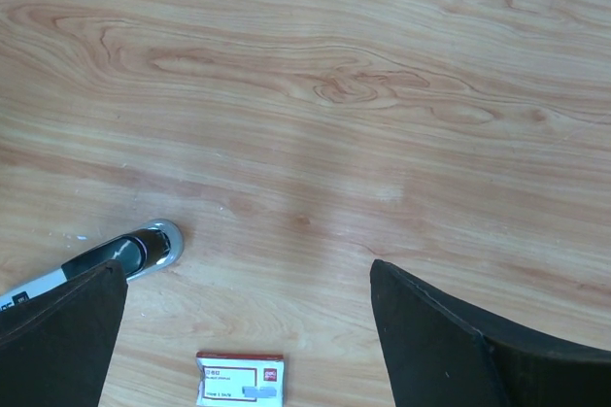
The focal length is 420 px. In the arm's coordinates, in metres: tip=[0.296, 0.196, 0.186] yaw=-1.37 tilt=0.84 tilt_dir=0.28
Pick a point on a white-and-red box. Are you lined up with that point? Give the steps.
White-and-red box: pixel (241, 377)
Spot straight below the gripper: (261, 235)
Error right in the picture ~ -0.015 m
Error up in the picture ~ -0.108 m
Picture right, in the arm's axes = (cos(yaw), sin(yaw)) = (cos(-1.37), sin(-1.37)) = (0.199, -0.980)
Picture up, in the arm's axes = (-sin(yaw), cos(yaw)) = (0.980, 0.199)
Move = error right * picture right + error up * picture up = -0.015 * (0.199, -0.980) + (-0.108) * (0.980, 0.199) = (-0.109, -0.007) m
Target = tip + move = (0.296, 0.196) + (-0.109, -0.007) = (0.187, 0.189) m
Distance to move = sqrt((-0.109)**2 + (-0.007)**2) = 0.109 m
Lined up (within 0.02 m)? 0.109 >= 0.02, so no
